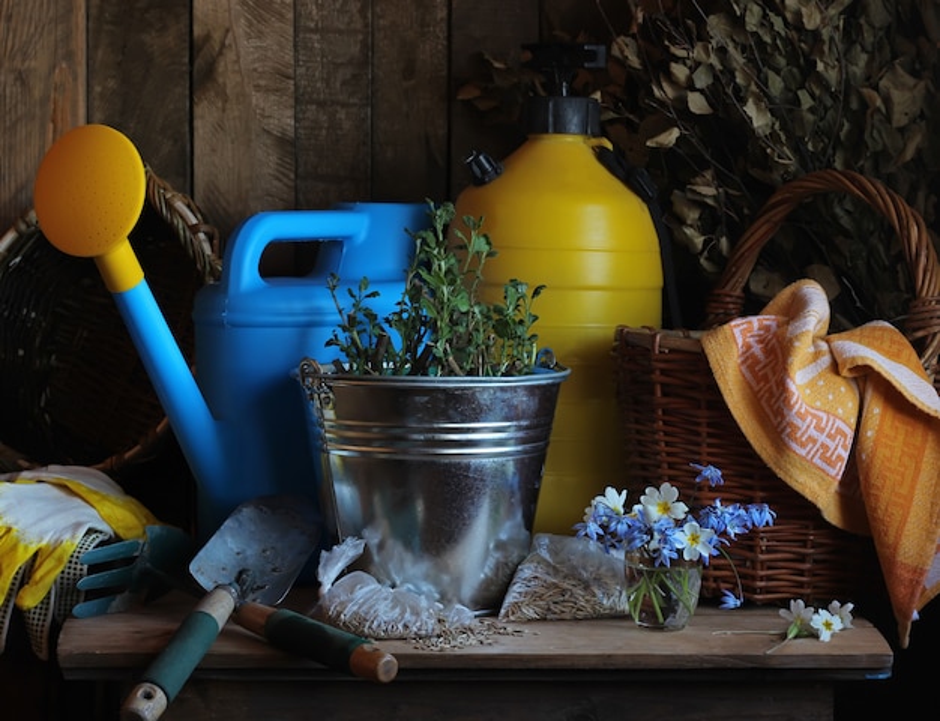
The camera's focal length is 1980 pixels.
the metal bucket span across	0.24m
the blue watering can real width	0.39m
the metal bucket z distance from camera	1.60m
